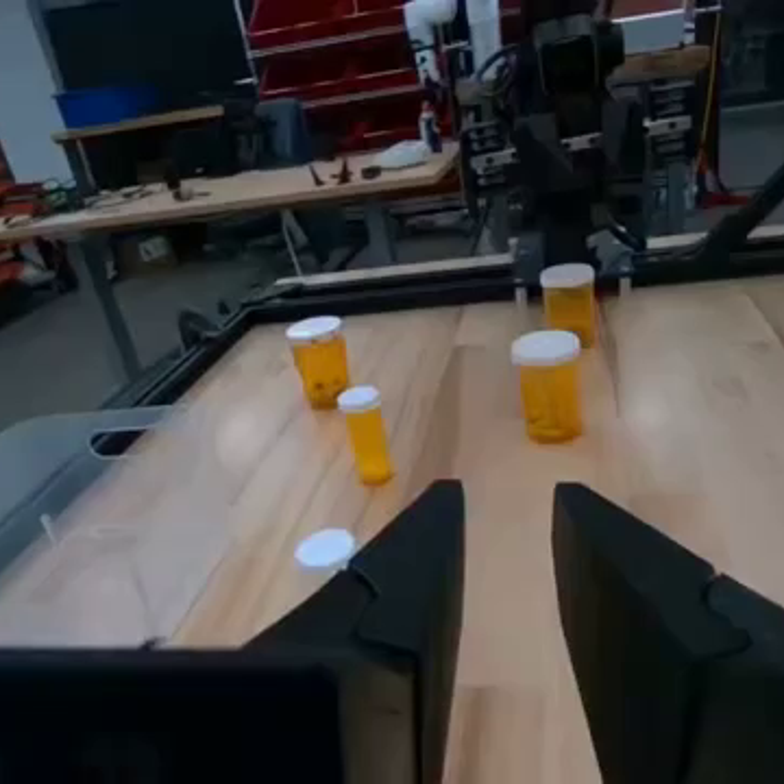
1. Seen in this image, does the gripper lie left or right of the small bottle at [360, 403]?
Right
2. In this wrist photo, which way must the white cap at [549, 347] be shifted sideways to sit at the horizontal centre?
Left
